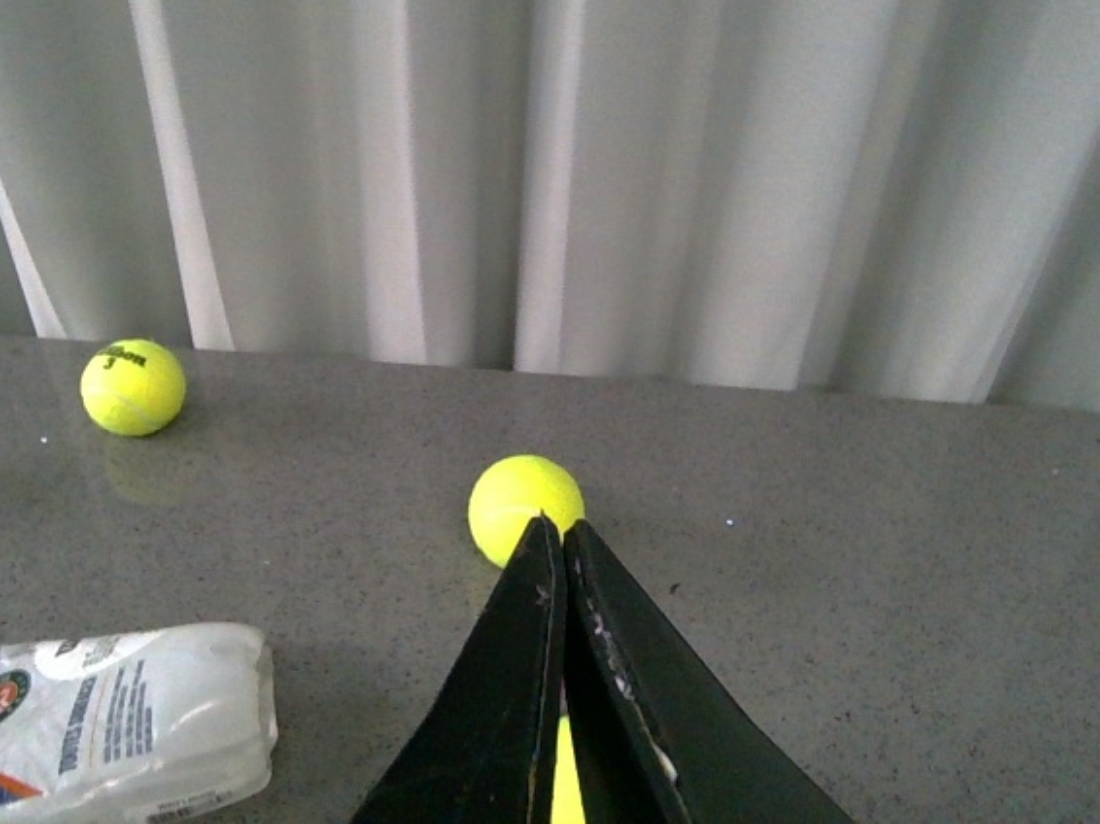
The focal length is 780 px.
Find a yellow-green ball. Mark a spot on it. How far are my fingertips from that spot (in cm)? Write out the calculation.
Where the fingertips would meet: at (539, 541), depth ~ 10.0 cm
Yellow-green ball: at (135, 377), depth ~ 52.3 cm
Forward = object depth - fingertip depth = 52.3 - 10.0 = 42.3 cm
Right of the fingertips ~ -24.1 cm
Down from the fingertips ~ -1.5 cm
Distance = sqrt(forward**2 + right**2 + down**2) = sqrt(42.3**2 + (-24.1)**2 + (-1.5)**2) = 48.7 cm
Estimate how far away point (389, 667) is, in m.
0.392
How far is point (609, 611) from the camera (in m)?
0.079
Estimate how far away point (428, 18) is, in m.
0.497
